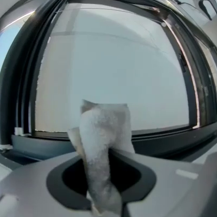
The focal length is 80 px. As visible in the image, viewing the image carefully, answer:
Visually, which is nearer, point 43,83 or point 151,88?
point 43,83

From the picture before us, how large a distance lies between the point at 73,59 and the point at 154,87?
0.910ft

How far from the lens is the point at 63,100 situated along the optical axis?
180 mm

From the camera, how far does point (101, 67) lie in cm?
21.6

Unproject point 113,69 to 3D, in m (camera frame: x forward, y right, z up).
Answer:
(0.227, 0.018, 0.113)

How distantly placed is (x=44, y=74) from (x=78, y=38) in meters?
0.165

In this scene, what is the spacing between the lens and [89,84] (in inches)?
7.97

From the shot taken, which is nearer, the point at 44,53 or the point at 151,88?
the point at 44,53

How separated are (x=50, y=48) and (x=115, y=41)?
0.221m

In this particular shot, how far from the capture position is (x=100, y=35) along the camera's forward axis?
22.8cm

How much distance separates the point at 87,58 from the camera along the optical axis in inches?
8.13

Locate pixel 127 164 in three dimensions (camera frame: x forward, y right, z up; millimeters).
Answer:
(67, 20, -52)

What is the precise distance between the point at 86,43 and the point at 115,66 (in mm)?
123

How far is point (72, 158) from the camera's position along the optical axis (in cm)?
6.8

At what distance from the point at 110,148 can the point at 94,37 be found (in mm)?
321

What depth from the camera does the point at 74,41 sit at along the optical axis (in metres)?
0.200

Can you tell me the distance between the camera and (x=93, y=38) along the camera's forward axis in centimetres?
21.9

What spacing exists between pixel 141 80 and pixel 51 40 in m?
0.326

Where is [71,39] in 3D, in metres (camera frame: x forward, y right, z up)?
(0.198, -0.111, 0.228)

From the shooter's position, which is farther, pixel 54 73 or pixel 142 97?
pixel 142 97

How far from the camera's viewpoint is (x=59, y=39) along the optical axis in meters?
0.187
